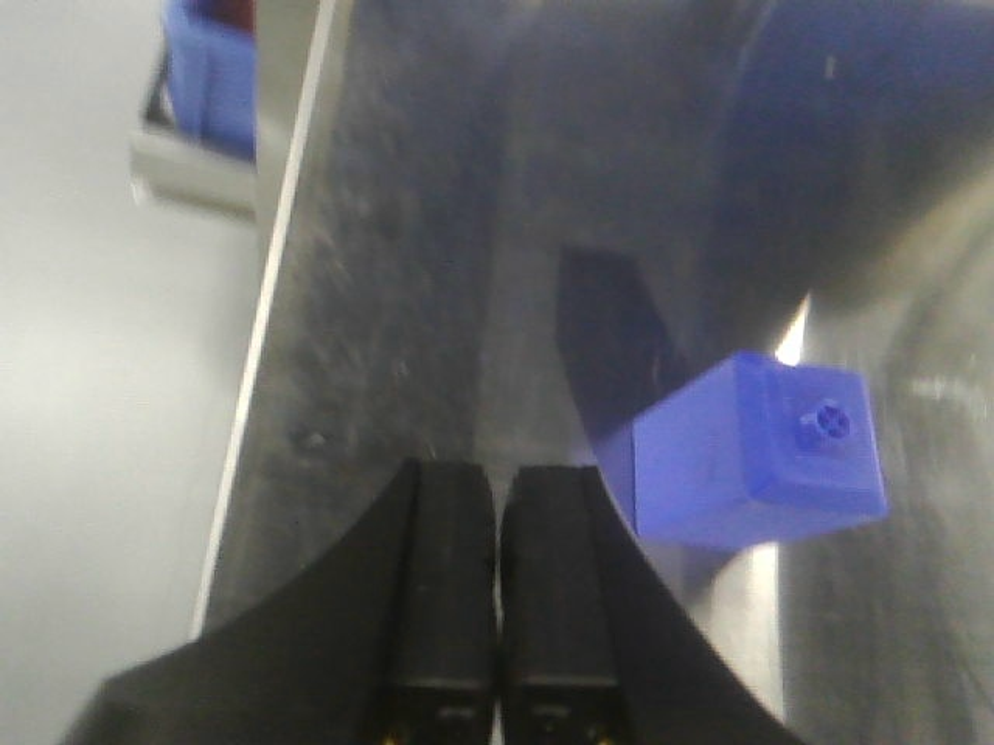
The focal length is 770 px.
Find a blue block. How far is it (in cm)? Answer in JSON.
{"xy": [757, 453], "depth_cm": 20.9}
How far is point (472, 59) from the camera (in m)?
0.342
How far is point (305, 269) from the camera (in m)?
0.277
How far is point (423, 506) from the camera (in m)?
0.103
